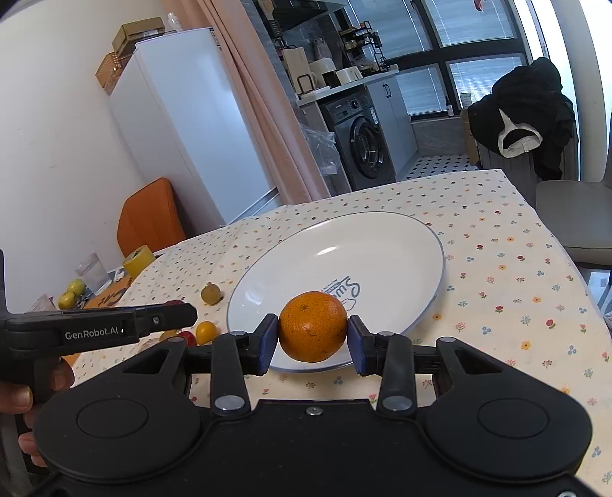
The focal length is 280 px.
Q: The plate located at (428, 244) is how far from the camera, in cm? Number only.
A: 24.0
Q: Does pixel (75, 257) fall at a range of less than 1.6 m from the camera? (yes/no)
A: Yes
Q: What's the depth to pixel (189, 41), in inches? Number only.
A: 33.6
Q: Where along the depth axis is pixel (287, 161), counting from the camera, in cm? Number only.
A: 123.8
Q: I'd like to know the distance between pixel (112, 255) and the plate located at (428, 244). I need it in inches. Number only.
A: 57.1
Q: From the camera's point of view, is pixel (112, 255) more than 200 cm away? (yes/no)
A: No
